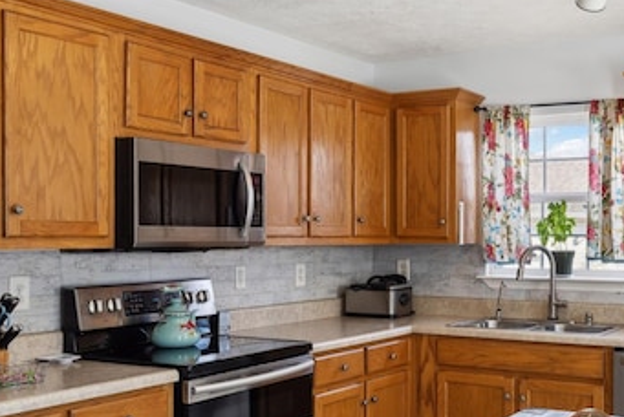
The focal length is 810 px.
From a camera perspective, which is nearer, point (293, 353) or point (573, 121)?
point (293, 353)

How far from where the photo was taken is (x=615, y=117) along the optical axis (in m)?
4.14

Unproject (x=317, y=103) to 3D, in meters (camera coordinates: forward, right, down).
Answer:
(4.09, 0.03, -0.52)

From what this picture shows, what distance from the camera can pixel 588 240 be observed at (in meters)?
4.25

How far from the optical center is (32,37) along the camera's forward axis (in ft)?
9.33

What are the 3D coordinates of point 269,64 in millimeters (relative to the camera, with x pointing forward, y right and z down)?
(3777, -184, -653)

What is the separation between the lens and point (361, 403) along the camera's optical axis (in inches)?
150

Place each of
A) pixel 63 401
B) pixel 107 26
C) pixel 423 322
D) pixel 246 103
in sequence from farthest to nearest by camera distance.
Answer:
pixel 423 322
pixel 246 103
pixel 107 26
pixel 63 401

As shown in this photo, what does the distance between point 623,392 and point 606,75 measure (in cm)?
172

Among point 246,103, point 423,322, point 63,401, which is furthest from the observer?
point 423,322

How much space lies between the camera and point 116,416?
2676mm

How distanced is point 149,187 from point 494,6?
5.81ft

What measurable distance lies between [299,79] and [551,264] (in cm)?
163

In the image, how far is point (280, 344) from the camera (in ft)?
11.0

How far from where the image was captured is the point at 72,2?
2.95 meters

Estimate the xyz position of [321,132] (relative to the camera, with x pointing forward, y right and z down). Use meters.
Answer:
(4.11, 0.05, -0.38)

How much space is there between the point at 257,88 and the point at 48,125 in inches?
43.2

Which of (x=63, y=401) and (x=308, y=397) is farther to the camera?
(x=308, y=397)

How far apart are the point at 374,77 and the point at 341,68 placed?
0.33 meters

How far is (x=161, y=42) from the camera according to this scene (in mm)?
3291

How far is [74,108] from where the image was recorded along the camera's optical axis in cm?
296

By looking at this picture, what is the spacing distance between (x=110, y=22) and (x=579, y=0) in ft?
5.60

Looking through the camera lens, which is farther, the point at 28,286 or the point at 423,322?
the point at 423,322
